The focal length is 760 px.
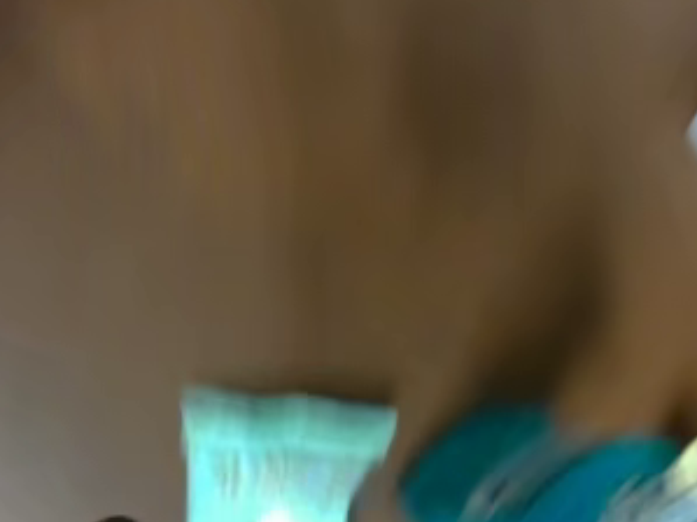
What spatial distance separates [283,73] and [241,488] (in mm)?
177

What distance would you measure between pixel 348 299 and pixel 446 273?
0.049 metres

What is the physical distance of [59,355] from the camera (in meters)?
0.317

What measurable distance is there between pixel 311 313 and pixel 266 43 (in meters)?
0.120

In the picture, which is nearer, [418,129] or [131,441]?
[131,441]

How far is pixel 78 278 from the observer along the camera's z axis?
0.321 metres

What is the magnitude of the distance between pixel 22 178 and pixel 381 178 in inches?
5.61

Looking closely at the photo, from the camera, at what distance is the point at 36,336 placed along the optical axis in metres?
0.316

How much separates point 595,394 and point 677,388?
5.3 centimetres

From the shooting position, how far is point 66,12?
0.331 m

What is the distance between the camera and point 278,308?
33.8 cm

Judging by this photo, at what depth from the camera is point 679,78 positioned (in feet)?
1.320

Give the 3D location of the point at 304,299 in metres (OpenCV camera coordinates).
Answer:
(-0.018, 0.017, 0.341)

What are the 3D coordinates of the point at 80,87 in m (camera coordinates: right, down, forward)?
(-0.103, -0.068, 0.329)

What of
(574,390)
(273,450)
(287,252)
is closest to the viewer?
(273,450)

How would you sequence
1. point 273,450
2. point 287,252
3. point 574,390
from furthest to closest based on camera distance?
point 574,390 > point 287,252 > point 273,450

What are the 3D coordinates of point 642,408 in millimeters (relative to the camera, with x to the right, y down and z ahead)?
(154, 78, 376)

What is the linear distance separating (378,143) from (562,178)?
0.320ft

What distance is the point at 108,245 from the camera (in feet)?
1.066

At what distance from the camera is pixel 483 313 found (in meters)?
0.360

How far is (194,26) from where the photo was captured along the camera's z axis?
342 millimetres

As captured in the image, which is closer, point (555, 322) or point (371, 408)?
point (371, 408)

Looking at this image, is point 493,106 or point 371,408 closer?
point 371,408
